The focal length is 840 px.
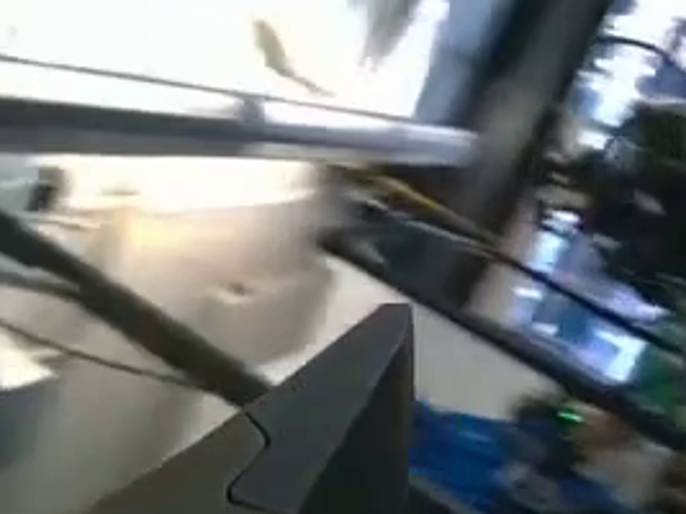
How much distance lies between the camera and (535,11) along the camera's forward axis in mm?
3278

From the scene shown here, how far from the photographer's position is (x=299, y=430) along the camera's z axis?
7.4cm

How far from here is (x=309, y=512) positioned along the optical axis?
66 mm

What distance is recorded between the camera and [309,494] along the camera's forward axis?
0.066 meters
